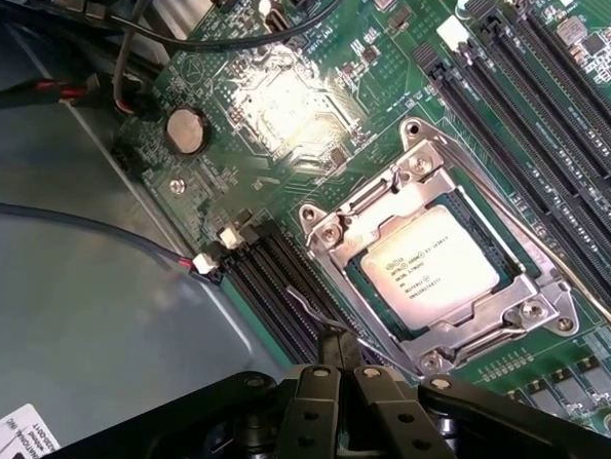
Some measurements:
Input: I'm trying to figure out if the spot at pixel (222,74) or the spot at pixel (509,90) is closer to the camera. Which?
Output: The spot at pixel (509,90)
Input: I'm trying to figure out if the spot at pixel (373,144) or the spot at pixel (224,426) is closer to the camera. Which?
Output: The spot at pixel (224,426)
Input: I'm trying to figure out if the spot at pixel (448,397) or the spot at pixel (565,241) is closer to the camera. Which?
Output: The spot at pixel (448,397)
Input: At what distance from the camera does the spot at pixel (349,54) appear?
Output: 15.9 centimetres
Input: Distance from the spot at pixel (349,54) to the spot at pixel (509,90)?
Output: 6.0 centimetres
